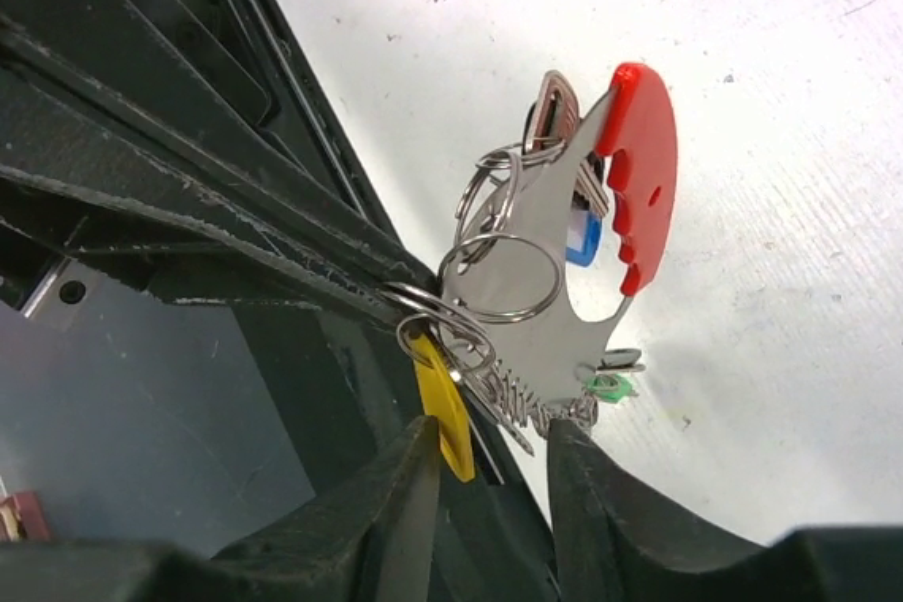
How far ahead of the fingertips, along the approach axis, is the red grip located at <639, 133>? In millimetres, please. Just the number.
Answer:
54
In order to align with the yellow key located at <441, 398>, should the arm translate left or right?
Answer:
left
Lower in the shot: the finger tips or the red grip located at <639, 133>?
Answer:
the finger tips
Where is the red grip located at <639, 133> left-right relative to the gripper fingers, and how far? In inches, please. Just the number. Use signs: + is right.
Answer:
1.4
